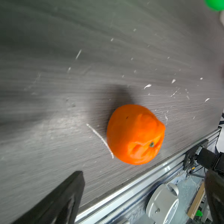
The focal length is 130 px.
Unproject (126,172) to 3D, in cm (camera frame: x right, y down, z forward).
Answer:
(3.1, 10.8, 24.3)

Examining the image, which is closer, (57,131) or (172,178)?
(57,131)

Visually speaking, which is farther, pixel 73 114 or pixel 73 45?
pixel 73 114

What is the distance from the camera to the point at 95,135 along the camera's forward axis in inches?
7.07

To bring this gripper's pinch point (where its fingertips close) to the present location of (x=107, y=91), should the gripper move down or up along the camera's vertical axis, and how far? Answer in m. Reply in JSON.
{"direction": "up", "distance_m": 0.073}

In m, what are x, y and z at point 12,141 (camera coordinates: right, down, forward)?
(-0.086, 0.024, 0.137)

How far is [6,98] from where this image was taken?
0.408ft

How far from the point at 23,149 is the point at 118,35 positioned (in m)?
0.149

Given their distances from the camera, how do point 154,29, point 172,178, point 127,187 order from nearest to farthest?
point 154,29, point 127,187, point 172,178

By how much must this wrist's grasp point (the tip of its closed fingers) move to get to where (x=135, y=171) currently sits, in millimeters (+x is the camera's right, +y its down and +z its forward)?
(26, 66, 162)

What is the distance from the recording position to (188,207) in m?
0.622

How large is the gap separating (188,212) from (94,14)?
0.920m

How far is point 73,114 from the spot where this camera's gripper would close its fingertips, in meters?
0.099

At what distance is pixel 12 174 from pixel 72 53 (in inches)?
4.83

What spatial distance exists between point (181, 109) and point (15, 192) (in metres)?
0.312

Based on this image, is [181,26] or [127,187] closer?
[181,26]

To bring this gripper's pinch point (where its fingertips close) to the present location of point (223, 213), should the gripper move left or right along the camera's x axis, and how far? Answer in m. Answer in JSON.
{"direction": "right", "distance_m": 0.046}

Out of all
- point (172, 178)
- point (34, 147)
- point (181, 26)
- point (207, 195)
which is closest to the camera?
point (207, 195)

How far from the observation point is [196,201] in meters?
0.638

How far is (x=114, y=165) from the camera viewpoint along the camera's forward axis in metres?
0.218

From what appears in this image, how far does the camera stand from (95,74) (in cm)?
15.3

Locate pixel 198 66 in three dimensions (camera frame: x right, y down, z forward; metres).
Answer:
(0.213, -0.107, 0.268)

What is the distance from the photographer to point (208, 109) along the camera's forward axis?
39.6 centimetres

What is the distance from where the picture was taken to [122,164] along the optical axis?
22.9 cm

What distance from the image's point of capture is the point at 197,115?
351mm

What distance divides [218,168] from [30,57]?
0.512 metres

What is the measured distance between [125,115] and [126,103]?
43 millimetres
